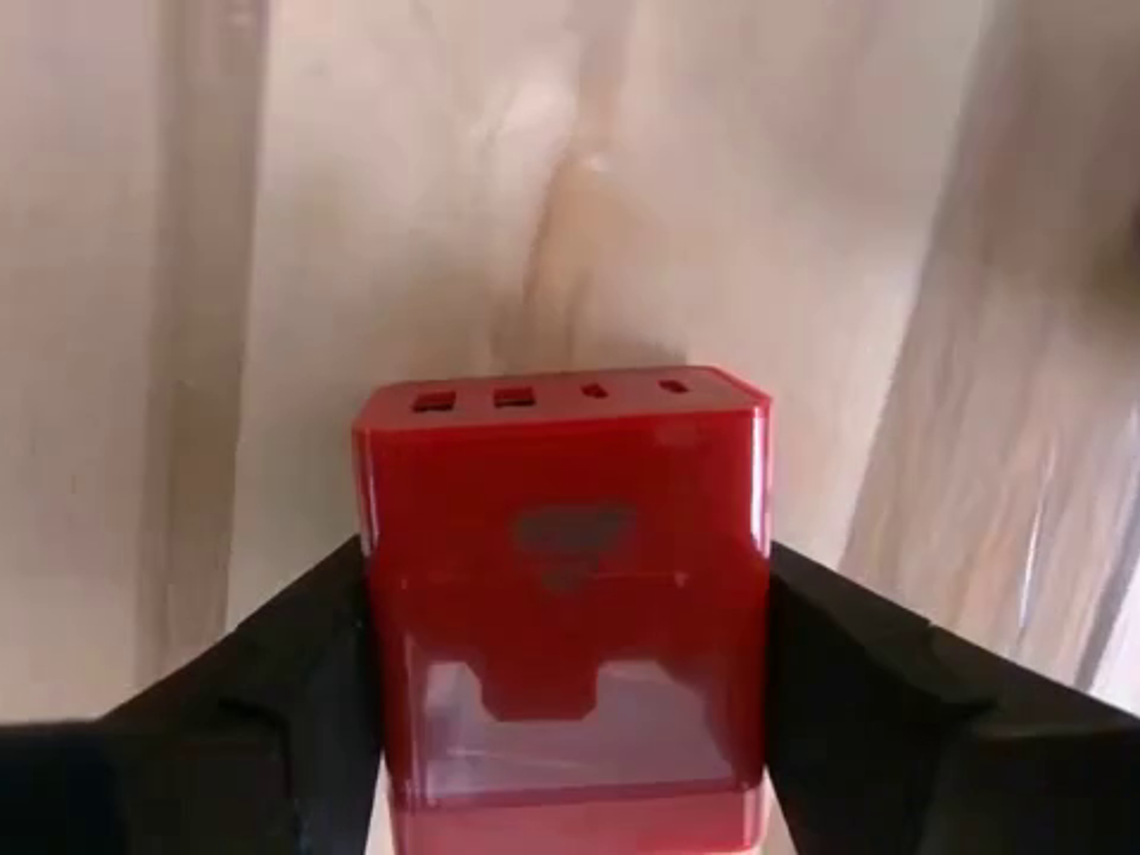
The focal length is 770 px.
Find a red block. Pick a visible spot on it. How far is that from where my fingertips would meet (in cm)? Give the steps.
Where the fingertips would meet: pixel (574, 560), depth: about 10.9 cm
Red block: pixel (561, 571), depth: about 8.0 cm
Forward = object depth - fingertip depth = 8.0 - 10.9 = -2.9 cm
Right of the fingertips: about -0.4 cm
Down from the fingertips: about -0.4 cm
Straight-line distance = sqrt(forward^2 + right^2 + down^2) = sqrt((-2.9)^2 + (-0.4)^2 + (-0.4)^2) = 3.0 cm
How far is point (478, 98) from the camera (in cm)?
8.8
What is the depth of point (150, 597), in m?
0.101
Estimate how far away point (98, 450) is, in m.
0.096
